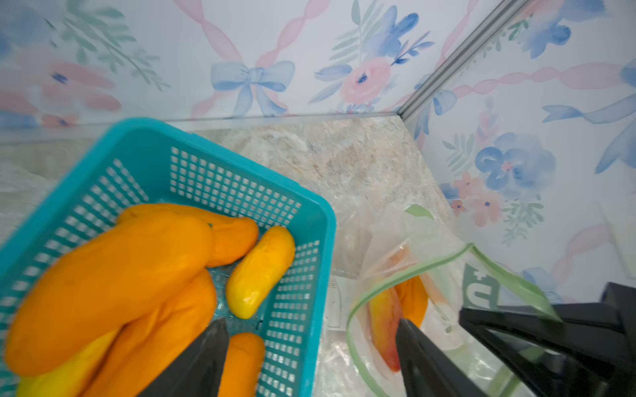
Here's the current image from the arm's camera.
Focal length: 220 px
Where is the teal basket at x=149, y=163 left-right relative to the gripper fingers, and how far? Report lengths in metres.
0.192 m to the left
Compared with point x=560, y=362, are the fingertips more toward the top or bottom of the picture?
top
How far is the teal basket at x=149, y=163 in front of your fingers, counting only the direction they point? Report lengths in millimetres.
~190 mm
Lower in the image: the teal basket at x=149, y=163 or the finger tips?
the finger tips
